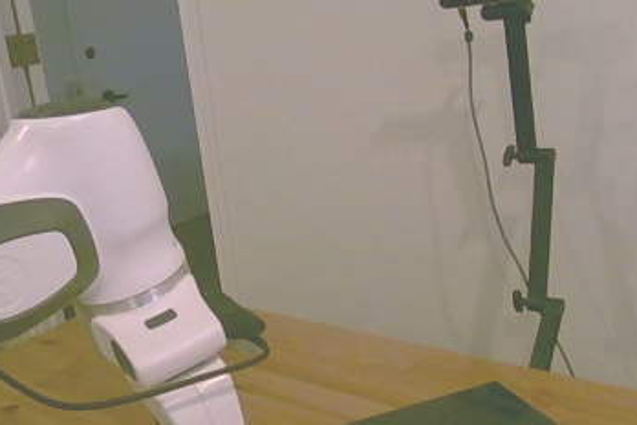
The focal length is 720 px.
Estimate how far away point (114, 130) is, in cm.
46.0
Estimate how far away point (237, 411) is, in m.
0.467
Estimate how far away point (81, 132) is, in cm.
44.9
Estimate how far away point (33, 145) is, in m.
0.445
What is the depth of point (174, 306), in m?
0.485
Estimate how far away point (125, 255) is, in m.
0.475
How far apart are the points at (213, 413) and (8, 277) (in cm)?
15.4
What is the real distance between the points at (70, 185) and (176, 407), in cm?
15.5
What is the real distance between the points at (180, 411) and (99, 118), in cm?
19.3
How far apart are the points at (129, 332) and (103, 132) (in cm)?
13.1
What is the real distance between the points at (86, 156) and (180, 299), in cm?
11.7
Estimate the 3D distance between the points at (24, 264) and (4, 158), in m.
0.070
